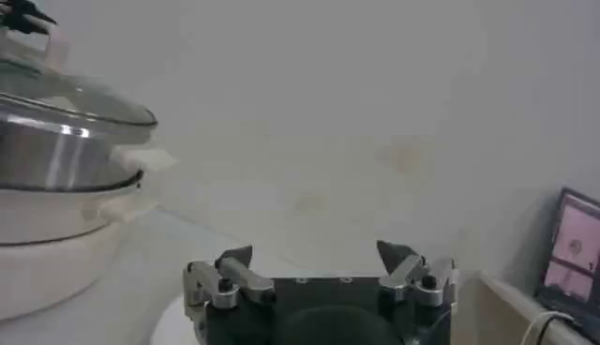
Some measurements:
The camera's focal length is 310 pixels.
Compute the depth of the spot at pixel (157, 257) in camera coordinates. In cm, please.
51.1cm
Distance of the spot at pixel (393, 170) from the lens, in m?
0.679m
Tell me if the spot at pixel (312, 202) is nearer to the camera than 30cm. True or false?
false
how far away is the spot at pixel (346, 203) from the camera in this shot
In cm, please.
69.0cm
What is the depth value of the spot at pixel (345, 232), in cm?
70.1cm
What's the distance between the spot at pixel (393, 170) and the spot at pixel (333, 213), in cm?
16.4cm
